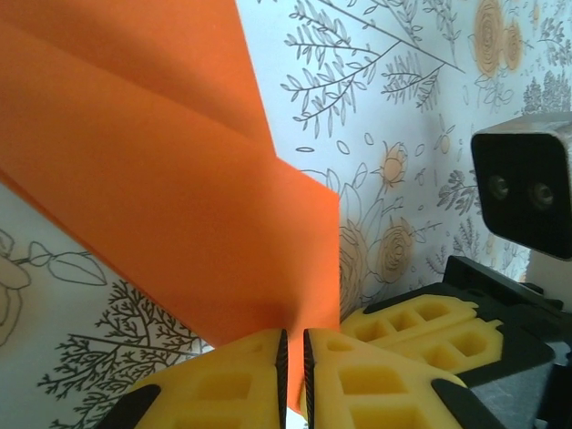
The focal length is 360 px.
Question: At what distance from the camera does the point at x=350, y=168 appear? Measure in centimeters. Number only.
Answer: 13.1

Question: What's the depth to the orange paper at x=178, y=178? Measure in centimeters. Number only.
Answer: 8.1

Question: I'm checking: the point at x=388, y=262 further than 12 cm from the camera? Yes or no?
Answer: yes

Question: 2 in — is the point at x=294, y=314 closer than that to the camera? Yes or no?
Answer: no

